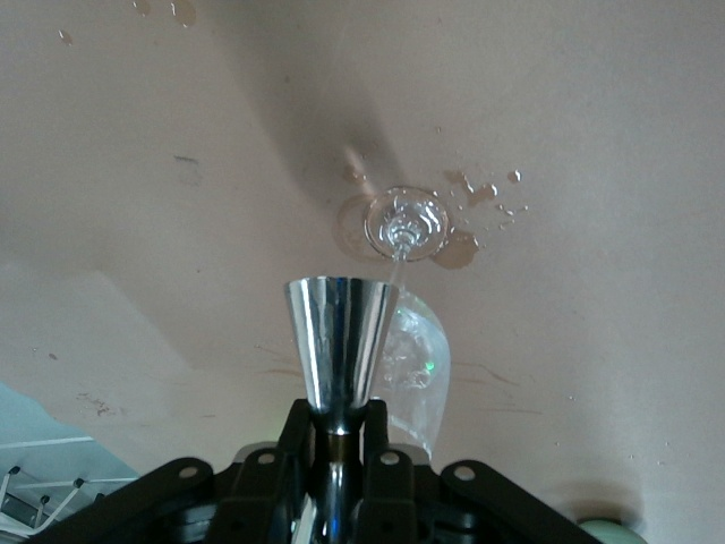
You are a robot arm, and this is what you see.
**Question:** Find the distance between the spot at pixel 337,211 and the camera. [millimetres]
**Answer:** 360 mm

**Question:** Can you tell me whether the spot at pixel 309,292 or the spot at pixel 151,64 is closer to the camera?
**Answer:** The spot at pixel 309,292

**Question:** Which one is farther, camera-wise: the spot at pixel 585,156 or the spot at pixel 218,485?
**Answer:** The spot at pixel 585,156

